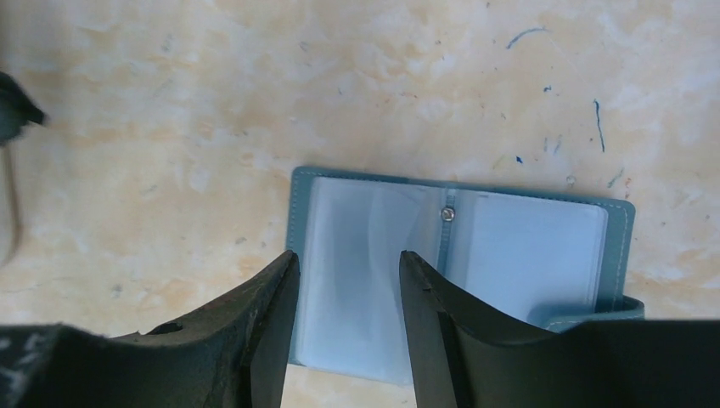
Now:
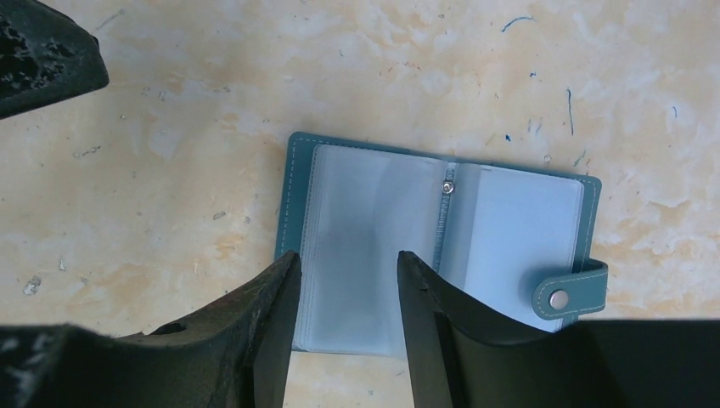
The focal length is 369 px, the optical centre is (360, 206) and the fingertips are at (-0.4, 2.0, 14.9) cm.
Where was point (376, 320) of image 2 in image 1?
[377, 341]
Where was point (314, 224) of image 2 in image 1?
[314, 250]
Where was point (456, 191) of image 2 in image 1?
[456, 219]
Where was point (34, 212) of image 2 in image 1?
[117, 236]
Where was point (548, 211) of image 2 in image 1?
[561, 240]
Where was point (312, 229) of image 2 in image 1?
[313, 254]
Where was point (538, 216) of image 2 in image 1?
[548, 246]
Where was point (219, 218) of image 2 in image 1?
[240, 243]
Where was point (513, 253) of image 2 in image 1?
[519, 286]
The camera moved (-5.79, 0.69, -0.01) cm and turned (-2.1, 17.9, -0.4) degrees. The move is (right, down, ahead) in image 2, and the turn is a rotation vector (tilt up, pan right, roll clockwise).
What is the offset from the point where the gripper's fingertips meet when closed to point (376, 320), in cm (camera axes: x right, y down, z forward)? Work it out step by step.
Same point in image 1: (377, 341)
Lens distortion: small
Corrected for the turn = (377, 341) rotated by (2.1, -17.9, 0.4) degrees = (259, 330)
Parallax in x = 259 - 376 = -117 px
Pixels from centre = 259 - 360 = -101 px
Depth = (focal length * move right - pixels from centre * move ahead) / parallax = (369 * (-5.79) - (-101) * (-0.01)) / (-117) = (-2136.51 - 1.01) / (-117) = -2137.52 / (-117) = 18.3 cm
Right of the camera = (x - centre x) * depth / focal length = (376 - 360) * 18.3 / 369 = 0.8 cm
Down from the camera = (y - centre y) * depth / focal length = (320 - 206) * 18.3 / 369 = 5.7 cm
From the fingertips = (right, down, depth) - fingertips = (0.8, 5.7, 18.3) - (-0.4, 2.0, 14.9) = (1.2, 3.7, 3.4) cm
Would closing now pinch that exact spot? no
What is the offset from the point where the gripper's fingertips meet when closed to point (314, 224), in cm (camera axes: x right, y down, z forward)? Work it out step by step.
Same point in image 1: (314, 250)
Lens distortion: small
Corrected for the turn = (314, 250) rotated by (2.1, -17.9, 0.4) degrees = (188, 239)
Parallax in x = 188 - 314 = -126 px
Pixels from centre = 188 - 360 = -172 px
Depth = (focal length * move right - pixels from centre * move ahead) / parallax = (369 * (-5.79) - (-172) * (-0.01)) / (-126) = (-2136.51 - 1.72) / (-126) = -2138.23 / (-126) = 17.0 cm
Right of the camera = (x - centre x) * depth / focal length = (314 - 360) * 17.0 / 369 = -2.1 cm
Down from the camera = (y - centre y) * depth / focal length = (224 - 206) * 17.0 / 369 = 0.8 cm
From the fingertips = (right, down, depth) - fingertips = (-2.1, 0.8, 17.0) - (-0.4, 2.0, 14.9) = (-1.7, -1.2, 2.1) cm
Would closing now pinch that exact spot? no
